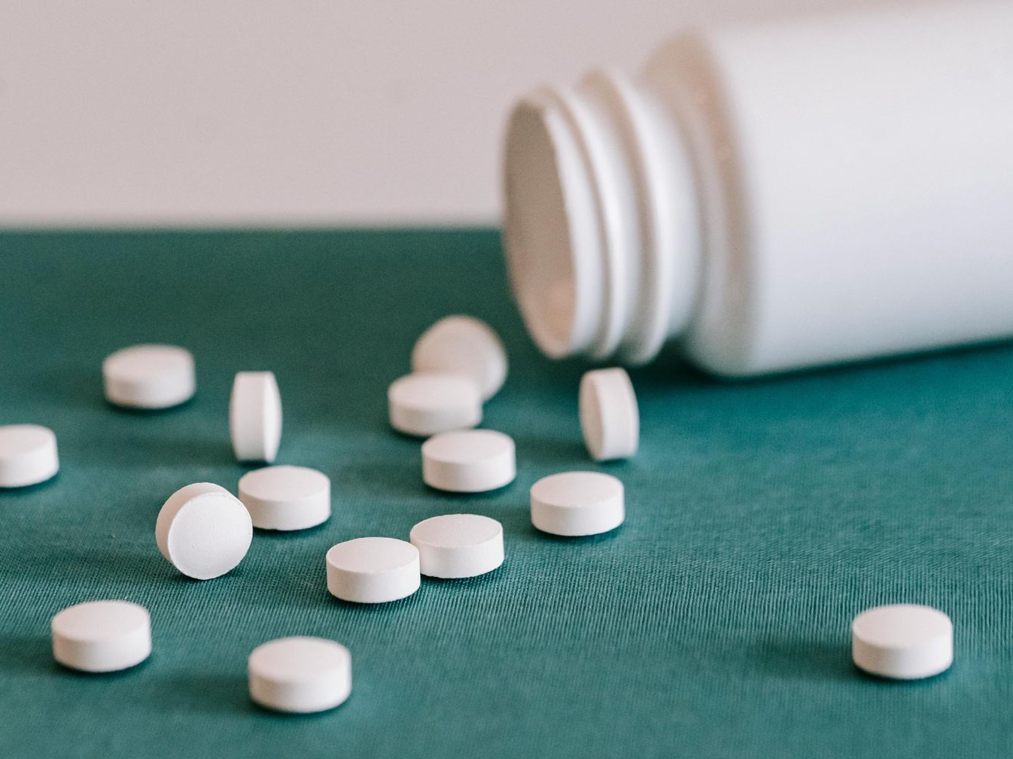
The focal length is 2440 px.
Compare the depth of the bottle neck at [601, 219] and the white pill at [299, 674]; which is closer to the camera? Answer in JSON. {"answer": "white pill"}
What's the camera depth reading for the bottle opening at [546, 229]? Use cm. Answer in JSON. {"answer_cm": 30.2}
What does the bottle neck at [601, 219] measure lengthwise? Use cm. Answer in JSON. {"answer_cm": 3.2}
